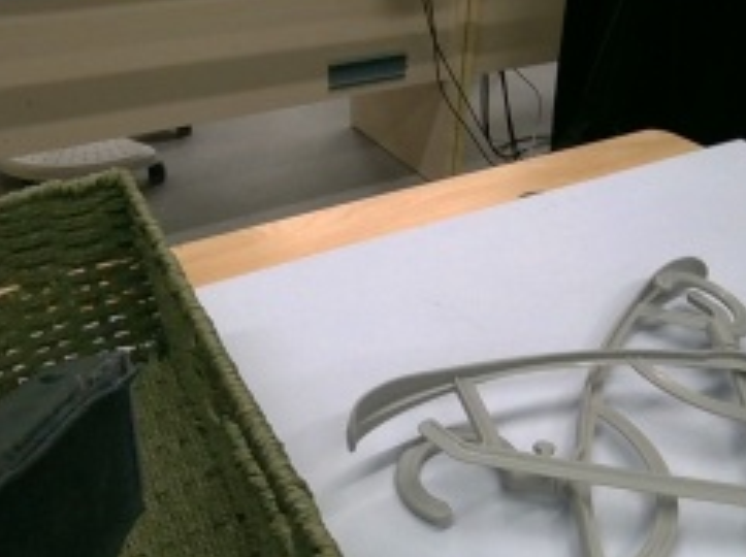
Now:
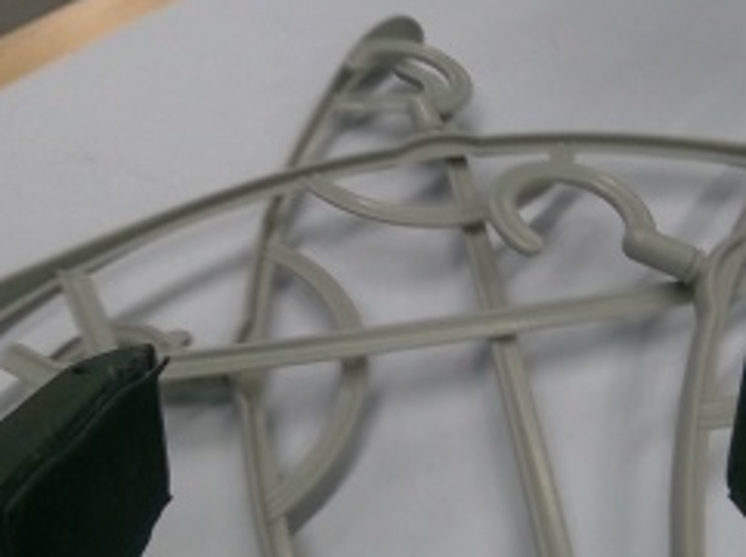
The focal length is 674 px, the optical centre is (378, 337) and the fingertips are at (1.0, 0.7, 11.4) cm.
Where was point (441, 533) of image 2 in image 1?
out of view
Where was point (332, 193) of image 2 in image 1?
[652, 374]
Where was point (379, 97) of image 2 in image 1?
[670, 312]
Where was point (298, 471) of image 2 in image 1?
out of view
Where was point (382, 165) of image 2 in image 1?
[689, 364]
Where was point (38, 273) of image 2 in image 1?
[447, 375]
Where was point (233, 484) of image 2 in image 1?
out of view
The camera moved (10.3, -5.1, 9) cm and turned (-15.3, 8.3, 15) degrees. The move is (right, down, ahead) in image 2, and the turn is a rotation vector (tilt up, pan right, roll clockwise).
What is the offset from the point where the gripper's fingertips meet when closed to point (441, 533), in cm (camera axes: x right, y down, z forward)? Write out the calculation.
Same point in image 1: out of view, so can't triangulate
Estimated depth ≈ 22.3 cm
Right of the camera = (x − centre x) × depth / focal length = (441 − 378) × 22.3 / 674 = 2.1 cm
Down from the camera = (y − centre y) × depth / focal length = (533 − 337) × 22.3 / 674 = 6.5 cm
Offset = (right, down, depth) − fingertips = (2.1, 6.5, 22.3) − (1.0, 0.7, 11.4) = (1.1, 5.8, 10.9) cm
Between the fingers? no
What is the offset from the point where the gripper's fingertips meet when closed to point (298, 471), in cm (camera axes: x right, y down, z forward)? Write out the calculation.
Same point in image 1: out of view, so can't triangulate
Estimated depth ≈ 23.1 cm
Right of the camera = (x − centre x) × depth / focal length = (298 − 378) × 23.1 / 674 = -2.7 cm
Down from the camera = (y − centre y) × depth / focal length = (471 − 337) × 23.1 / 674 = 4.6 cm
Offset = (right, down, depth) − fingertips = (-2.7, 4.6, 23.1) − (1.0, 0.7, 11.4) = (-3.7, 3.9, 11.7) cm
Between the fingers? no
